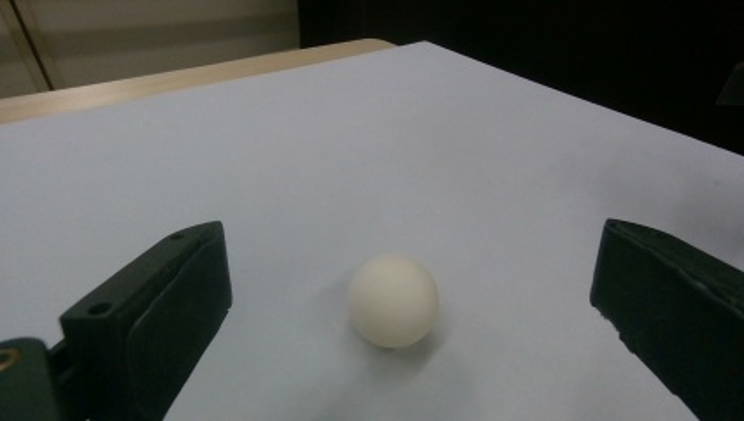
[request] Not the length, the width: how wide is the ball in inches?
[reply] 1.5 inches
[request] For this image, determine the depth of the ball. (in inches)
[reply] 6.0 inches
